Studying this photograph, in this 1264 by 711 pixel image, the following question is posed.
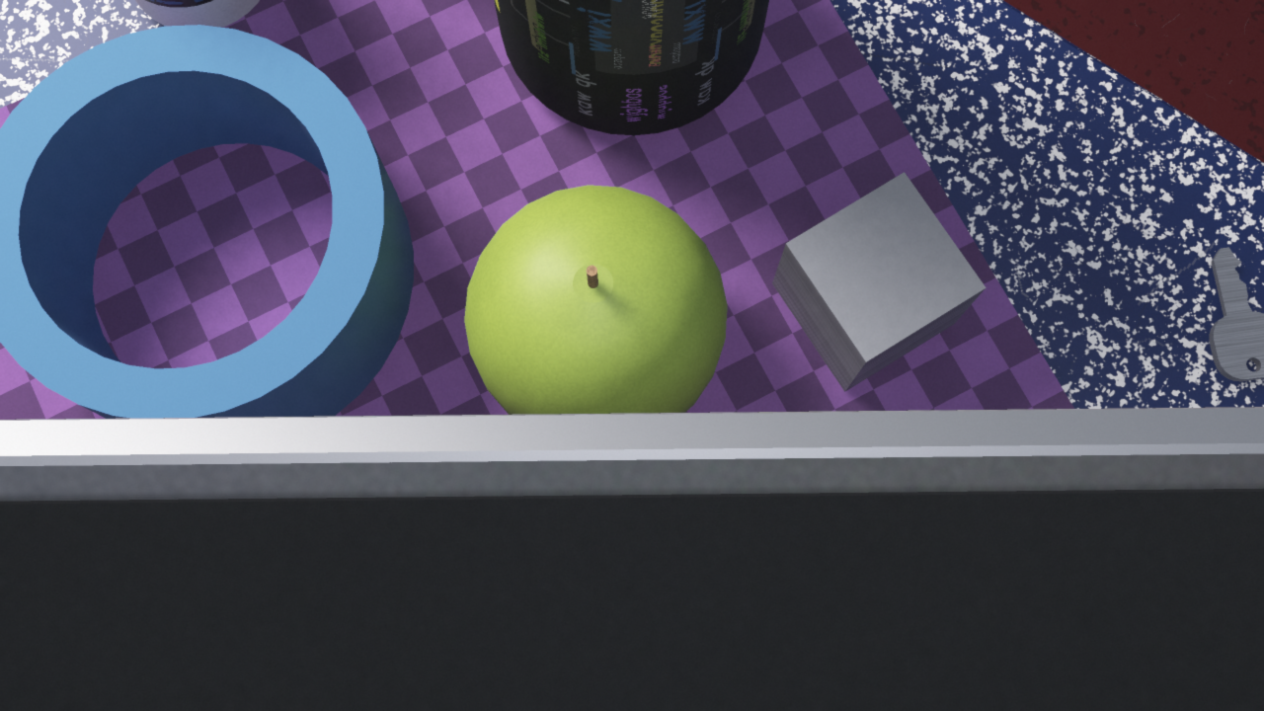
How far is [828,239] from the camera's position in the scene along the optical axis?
352 millimetres

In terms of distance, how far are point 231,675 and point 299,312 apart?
12.3 centimetres

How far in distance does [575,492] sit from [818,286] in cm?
16.9

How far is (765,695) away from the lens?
0.237 m

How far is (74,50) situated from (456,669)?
0.260 meters

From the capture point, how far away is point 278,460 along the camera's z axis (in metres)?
0.188

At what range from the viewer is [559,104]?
15.09 inches

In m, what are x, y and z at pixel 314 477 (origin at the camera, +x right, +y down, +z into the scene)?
(-0.043, 0.017, 0.191)

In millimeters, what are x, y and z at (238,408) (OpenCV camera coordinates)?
(-93, 12, 332)

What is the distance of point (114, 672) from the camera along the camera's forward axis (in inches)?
9.04

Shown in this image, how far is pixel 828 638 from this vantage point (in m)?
0.223

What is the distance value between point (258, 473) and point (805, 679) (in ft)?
0.321

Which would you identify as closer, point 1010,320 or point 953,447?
point 953,447

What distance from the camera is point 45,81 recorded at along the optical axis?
34.9 cm

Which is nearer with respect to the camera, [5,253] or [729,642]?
[729,642]

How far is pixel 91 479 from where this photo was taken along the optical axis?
191 mm

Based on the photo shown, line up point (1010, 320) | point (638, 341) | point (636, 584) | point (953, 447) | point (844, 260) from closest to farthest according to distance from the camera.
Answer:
point (953, 447) < point (636, 584) < point (638, 341) < point (844, 260) < point (1010, 320)

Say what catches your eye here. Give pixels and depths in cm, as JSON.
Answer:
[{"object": "cube", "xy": [875, 281], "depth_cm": 34.9}]
